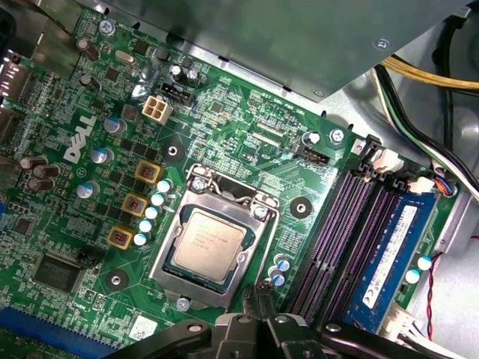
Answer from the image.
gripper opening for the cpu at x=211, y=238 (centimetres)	3.1
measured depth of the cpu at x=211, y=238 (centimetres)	15.4
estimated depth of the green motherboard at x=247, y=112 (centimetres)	15.9
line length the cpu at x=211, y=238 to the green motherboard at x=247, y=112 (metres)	0.069
